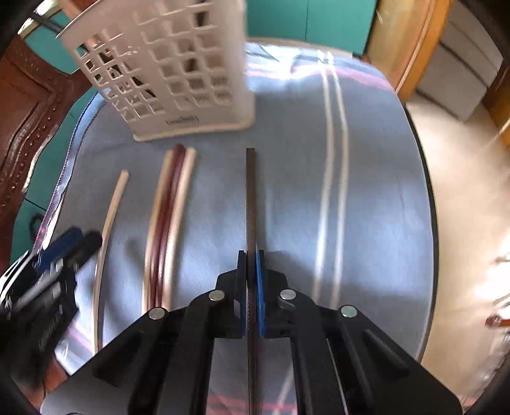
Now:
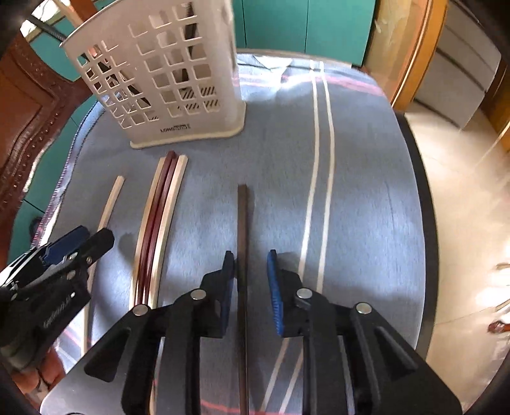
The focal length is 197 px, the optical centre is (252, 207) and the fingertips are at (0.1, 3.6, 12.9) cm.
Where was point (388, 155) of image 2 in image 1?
[399, 151]
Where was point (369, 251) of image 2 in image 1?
[382, 248]
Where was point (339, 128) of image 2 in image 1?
[352, 123]
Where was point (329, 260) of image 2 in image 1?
[345, 257]
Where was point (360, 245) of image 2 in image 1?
[374, 241]
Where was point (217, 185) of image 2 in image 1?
[230, 180]
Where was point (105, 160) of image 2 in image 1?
[107, 154]
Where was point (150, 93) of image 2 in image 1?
[156, 84]
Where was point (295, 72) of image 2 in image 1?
[302, 63]
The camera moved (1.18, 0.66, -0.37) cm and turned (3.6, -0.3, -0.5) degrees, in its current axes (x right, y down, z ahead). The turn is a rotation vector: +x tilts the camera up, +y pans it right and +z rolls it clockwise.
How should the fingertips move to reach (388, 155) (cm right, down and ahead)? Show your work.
Match in image 1: (399, 151)
Lens distortion: too large to triangulate
Estimated depth ≈ 14.2 cm
Right of the camera ≈ 12.3 cm
Down from the camera ≈ -4.7 cm
From the fingertips = (right, down, depth) − fingertips = (12.3, -4.7, 14.2) − (0.1, 3.6, 12.9) = (12.2, -8.3, 1.3) cm
Would closing now pinch that exact spot? no
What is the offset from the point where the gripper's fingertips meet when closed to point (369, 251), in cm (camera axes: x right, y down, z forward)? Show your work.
Match in image 1: (382, 248)
Lens distortion: too large to triangulate
Estimated depth ≈ 11.8 cm
Right of the camera ≈ 8.2 cm
Down from the camera ≈ 3.0 cm
From the fingertips = (right, down, depth) − fingertips = (8.2, 3.0, 11.8) − (0.1, 3.6, 12.9) = (8.1, -0.6, -1.1) cm
Would closing now pinch that exact spot? no
